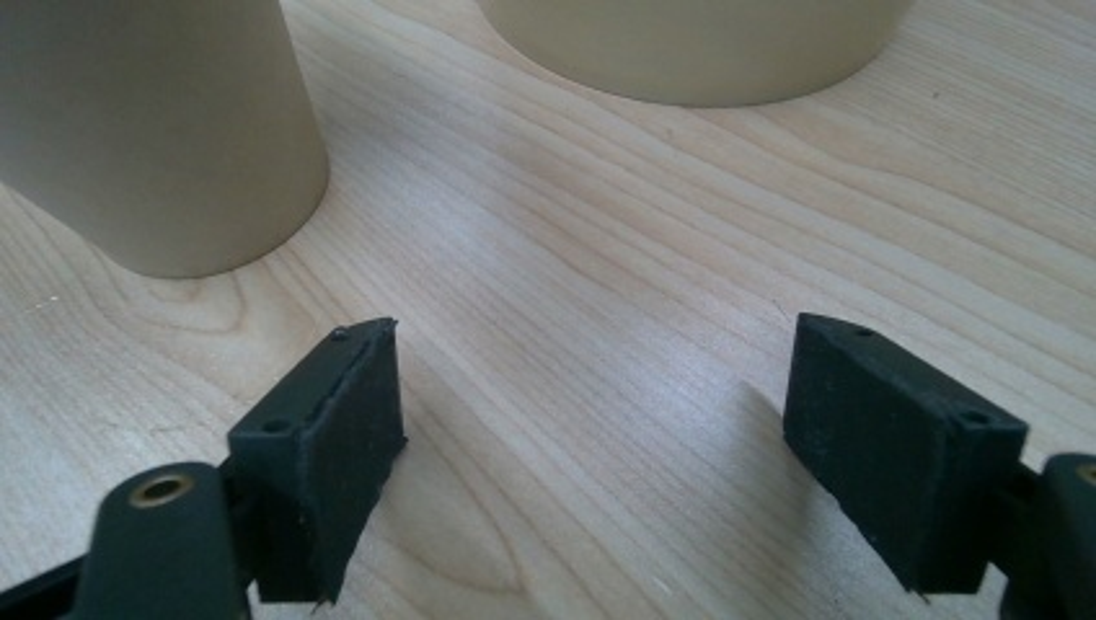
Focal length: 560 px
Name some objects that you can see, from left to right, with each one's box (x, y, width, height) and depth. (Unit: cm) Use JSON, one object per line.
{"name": "beige cup", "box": [0, 0, 328, 276], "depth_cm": 9.3}
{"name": "beige cup", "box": [478, 0, 434, 106], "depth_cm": 13.3}

